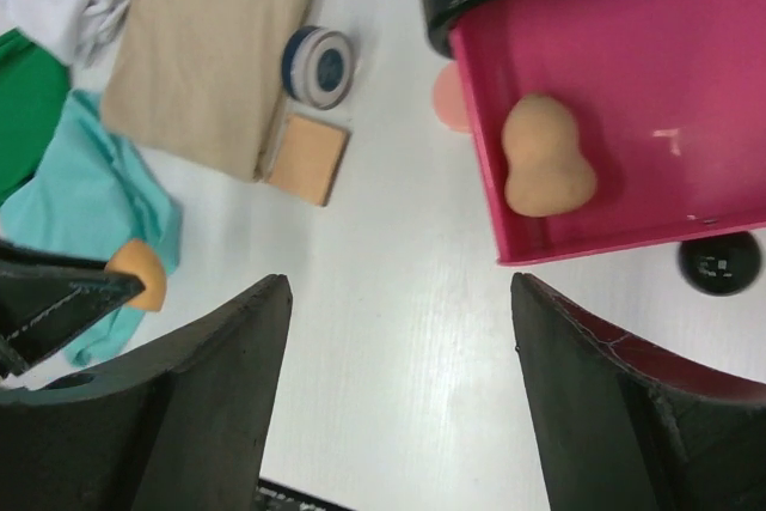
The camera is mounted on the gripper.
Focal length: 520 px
**Question:** To extend this photo's scene beyond the tan egg-shaped sponge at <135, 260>, continuing away from the gripper, should I add canvas on the right or left edge?
**Answer:** left

**Question:** The tan cloth at <191, 97> would end up on which side, right or left, if the picture were turned through 180°?
**Answer:** right

**Question:** To make the centring error on the tan cloth at <191, 97> worse, should the camera be rotated left or right?
**Answer:** right

**Question:** Left or right: which direction should I push the tan egg-shaped sponge to widen its gap from the photo's centre line?
**Answer:** left

